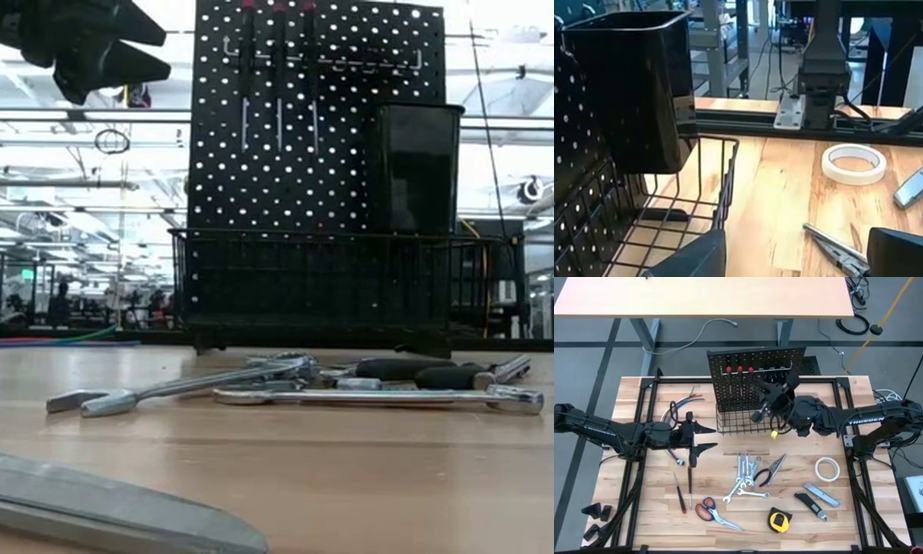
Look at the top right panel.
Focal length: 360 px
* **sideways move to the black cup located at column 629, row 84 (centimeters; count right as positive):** -12.1
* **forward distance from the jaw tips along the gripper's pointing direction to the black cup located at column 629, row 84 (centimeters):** 19.4
